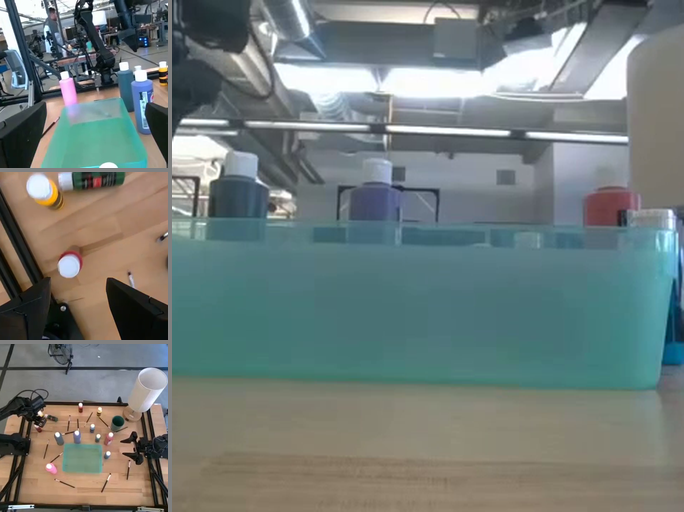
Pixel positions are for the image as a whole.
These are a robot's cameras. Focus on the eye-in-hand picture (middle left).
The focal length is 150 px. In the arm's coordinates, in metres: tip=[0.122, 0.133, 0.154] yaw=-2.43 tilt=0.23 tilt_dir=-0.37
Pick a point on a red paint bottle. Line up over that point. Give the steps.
Red paint bottle: pixel (70, 264)
Where the gripper would land: (79, 264)
Error right in the image ≈ -0.012 m
Error up in the image ≈ 0.000 m
Image right, in the arm's axes = (cos(yaw), sin(yaw)) = (cos(-2.43), sin(-2.43)) = (-0.757, -0.653)
Image up, in the arm's axes = (-sin(yaw), cos(yaw)) = (0.653, -0.757)
Move = error right * image right + error up * image up = -0.012 * (-0.757, -0.653) + 0.000 * (0.653, -0.757) = (0.009, 0.008) m
Target = tip + move = (0.122, 0.133) + (0.009, 0.008) = (0.131, 0.141) m
Distance to move = sqrt(0.009^2 + 0.008^2) = 0.012 m
Already lined up (within 0.02 m)? 0.012 < 0.02, so yes
